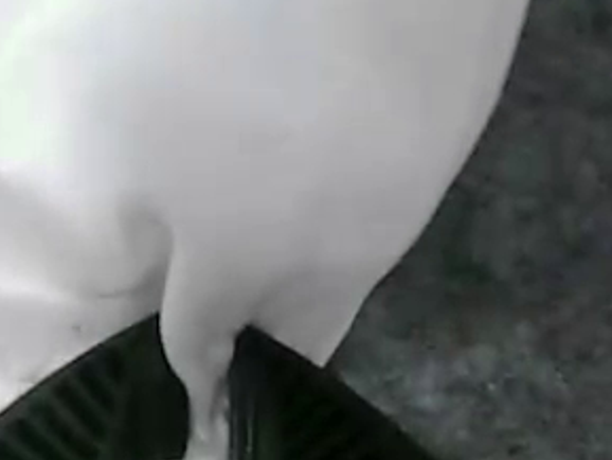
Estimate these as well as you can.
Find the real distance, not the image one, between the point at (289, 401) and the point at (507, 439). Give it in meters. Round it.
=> About 0.04 m apart.
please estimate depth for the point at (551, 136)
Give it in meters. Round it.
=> Roughly 0.12 m from the viewpoint.
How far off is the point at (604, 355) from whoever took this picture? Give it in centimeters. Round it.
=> 13 cm.
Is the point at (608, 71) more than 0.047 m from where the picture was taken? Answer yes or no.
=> Yes.
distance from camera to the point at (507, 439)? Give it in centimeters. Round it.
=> 13 cm from the camera.
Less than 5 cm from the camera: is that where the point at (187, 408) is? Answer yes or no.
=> No.
